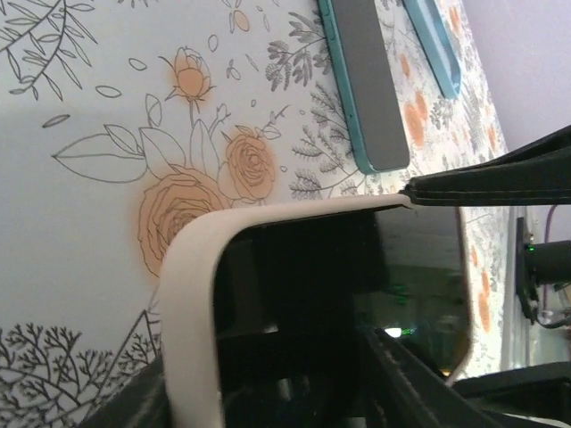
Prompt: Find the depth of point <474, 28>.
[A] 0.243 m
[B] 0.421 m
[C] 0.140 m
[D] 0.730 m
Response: D

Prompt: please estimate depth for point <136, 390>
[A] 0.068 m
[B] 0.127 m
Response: A

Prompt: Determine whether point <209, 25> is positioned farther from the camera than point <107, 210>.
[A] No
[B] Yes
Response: B

